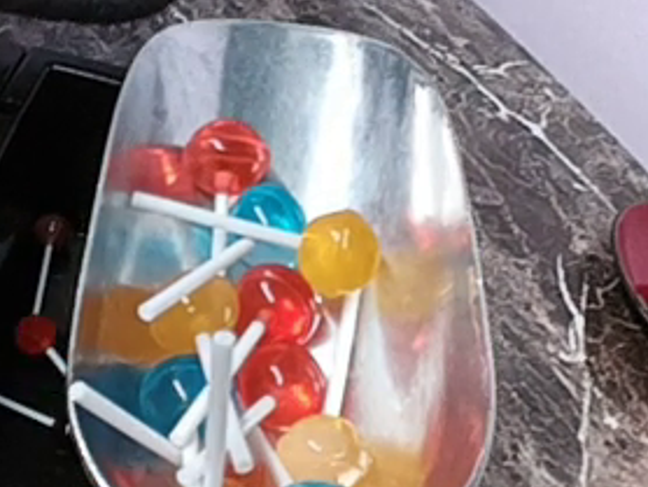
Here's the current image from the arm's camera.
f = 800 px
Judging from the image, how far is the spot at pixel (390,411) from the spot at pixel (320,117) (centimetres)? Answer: Approx. 6.0 cm
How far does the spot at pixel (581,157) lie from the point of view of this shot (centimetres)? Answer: Approx. 55.0 cm
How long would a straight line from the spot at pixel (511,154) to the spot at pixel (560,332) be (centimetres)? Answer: Approx. 15.1 cm
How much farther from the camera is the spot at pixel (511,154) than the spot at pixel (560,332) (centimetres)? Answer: Approx. 10.9 cm
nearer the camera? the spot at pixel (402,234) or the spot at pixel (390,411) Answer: The spot at pixel (390,411)
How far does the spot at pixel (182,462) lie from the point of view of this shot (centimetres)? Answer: Approx. 10.8 cm
